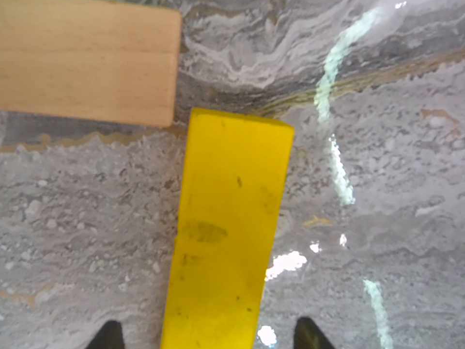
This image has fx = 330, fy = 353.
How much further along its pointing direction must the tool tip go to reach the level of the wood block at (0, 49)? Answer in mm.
roughly 23 mm

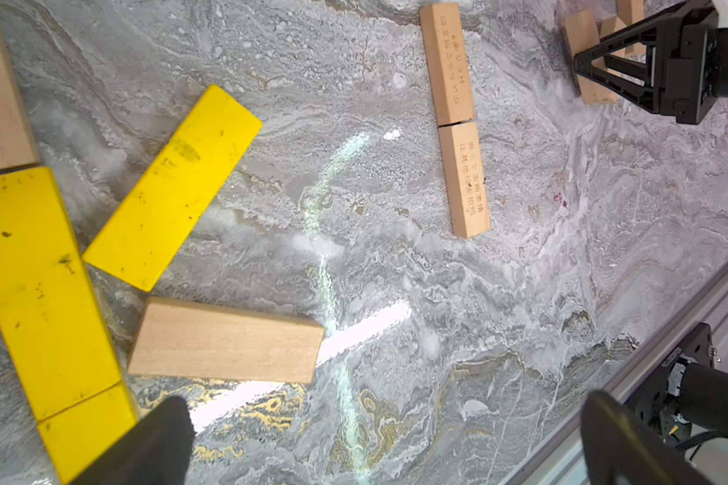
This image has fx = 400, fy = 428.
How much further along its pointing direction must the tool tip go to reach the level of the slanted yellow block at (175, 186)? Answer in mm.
roughly 100 mm

